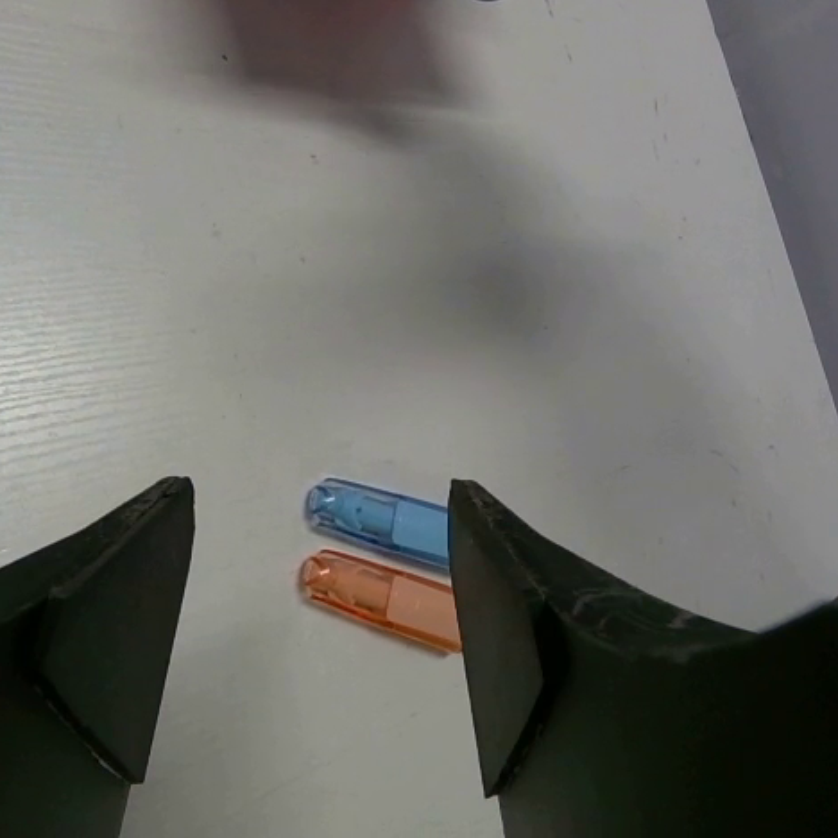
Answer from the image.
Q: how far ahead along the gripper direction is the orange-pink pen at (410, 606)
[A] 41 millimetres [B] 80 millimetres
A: A
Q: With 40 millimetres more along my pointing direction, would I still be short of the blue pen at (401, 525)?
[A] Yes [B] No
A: A
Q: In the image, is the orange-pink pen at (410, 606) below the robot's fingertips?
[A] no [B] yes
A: B
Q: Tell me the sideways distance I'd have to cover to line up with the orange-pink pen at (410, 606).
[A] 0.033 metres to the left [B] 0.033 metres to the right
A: B
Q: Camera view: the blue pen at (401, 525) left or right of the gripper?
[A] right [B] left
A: A
